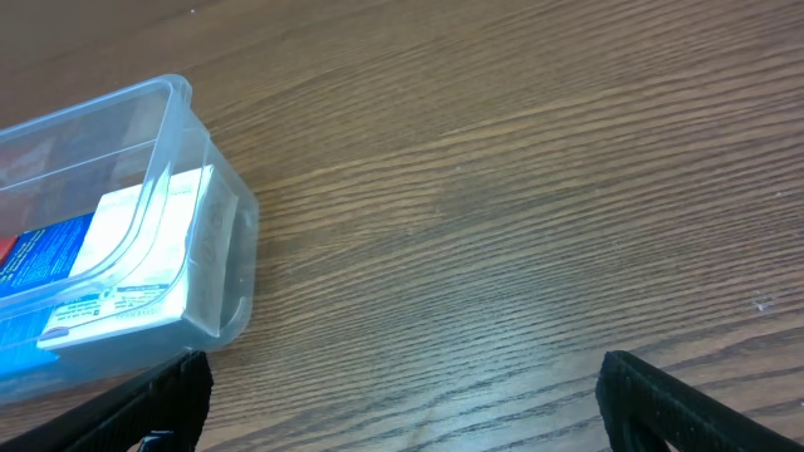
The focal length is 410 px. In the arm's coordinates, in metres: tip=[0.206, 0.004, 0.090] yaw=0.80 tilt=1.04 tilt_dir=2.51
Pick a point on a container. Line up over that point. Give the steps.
Container: pixel (116, 148)
Spot straight below the gripper: (454, 431)
Gap right in the picture: about -0.197 m
Gap up in the picture: about 0.160 m
Picture right, in the arm's axes = (cos(yaw), sin(yaw)) = (cos(0.80), sin(0.80)) = (0.697, 0.717)
Picture up, in the arm's axes = (-sin(yaw), cos(yaw)) = (-0.717, 0.697)
Move = gap right * picture right + gap up * picture up = -0.197 * (0.697, 0.717) + 0.160 * (-0.717, 0.697) = (-0.252, -0.030) m
Goal = tip + move = (0.206, 0.004) + (-0.252, -0.030) = (-0.046, -0.026) m
Length of the move = sqrt((-0.252)^2 + (-0.030)^2) = 0.254 m
Already lined up (within 0.02 m)? 0.254 >= 0.02, so no
